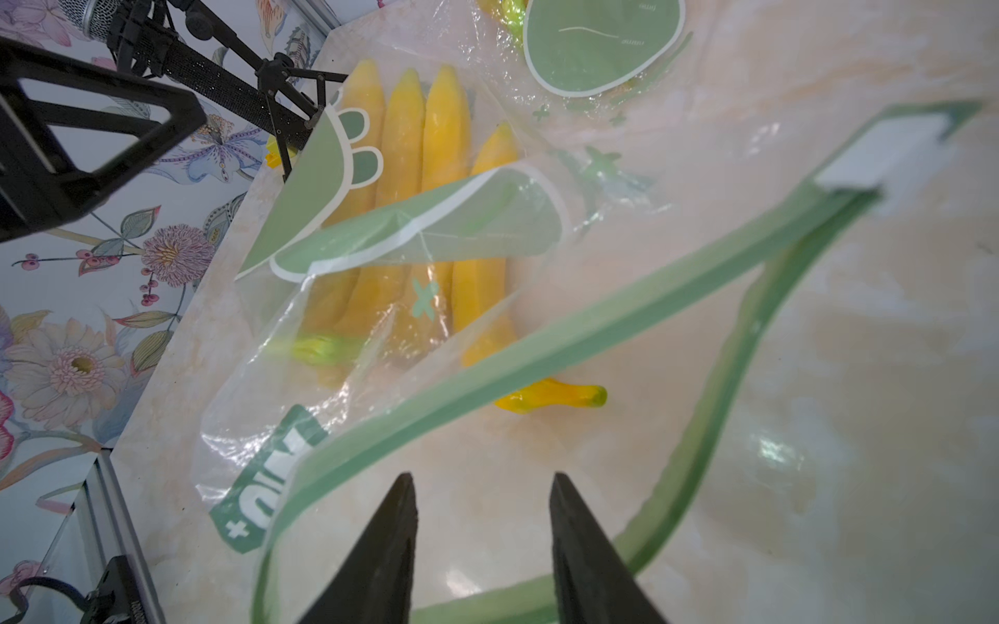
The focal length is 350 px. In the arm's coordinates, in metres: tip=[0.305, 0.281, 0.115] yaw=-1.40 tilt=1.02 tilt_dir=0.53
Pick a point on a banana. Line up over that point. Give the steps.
Banana: at (588, 395)
Spot straight below the gripper: (591, 491)
Gap right in the image ≈ 0.005 m
Gap up in the image ≈ 0.043 m
Image right, in the arm's axes = (cos(yaw), sin(yaw)) = (cos(-1.40), sin(-1.40)) = (0.170, -0.985)
Image up, in the arm's axes = (-sin(yaw), cos(yaw)) = (0.985, 0.170)
Move = gap right × image right + gap up × image up = 0.005 × (0.170, -0.985) + 0.043 × (0.985, 0.170) = (0.043, 0.002) m
Target = tip + move = (0.305, 0.281) + (0.043, 0.002) = (0.348, 0.283) m
Distance to move = √(0.043² + 0.002²) = 0.043 m
Lined up before the move (within 0.02 m)? 0.043 ≥ 0.02, so no
